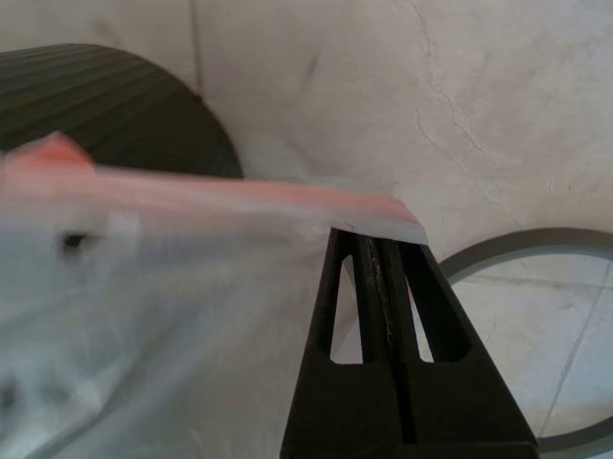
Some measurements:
please estimate depth for the spot at (x=347, y=12)
Use centimeters.
28.6 centimetres

Looking at this photo, what's the depth of the spot at (x=340, y=112)? Use centimeters.
31.7 centimetres

What distance is there between the spot at (x=566, y=47) and the spot at (x=588, y=189)? Use centimeters.
10.0 centimetres

Check whether the distance from the camera to the spot at (x=385, y=72) is below 50 centimetres.
yes

From this vantage point, how far off is the spot at (x=104, y=5)? Use centimeters.
30.5 centimetres

How far does the spot at (x=566, y=47) lie from the point of view of this shot? Use centimeters.
27.7 centimetres

